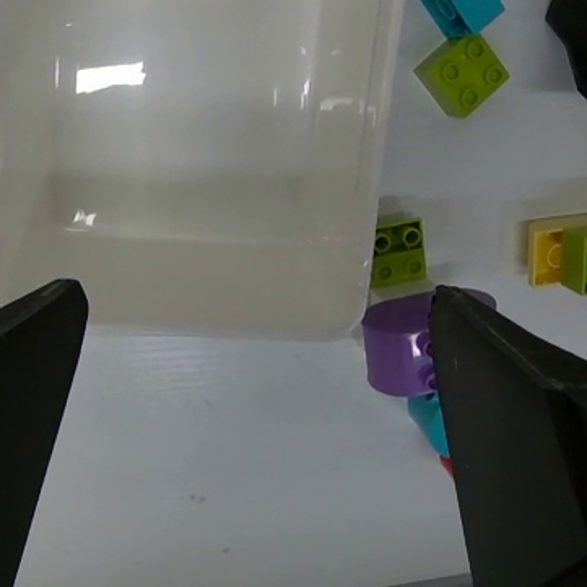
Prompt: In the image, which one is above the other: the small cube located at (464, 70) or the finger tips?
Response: the small cube located at (464, 70)

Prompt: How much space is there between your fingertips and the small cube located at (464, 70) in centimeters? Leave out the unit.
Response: 21.0

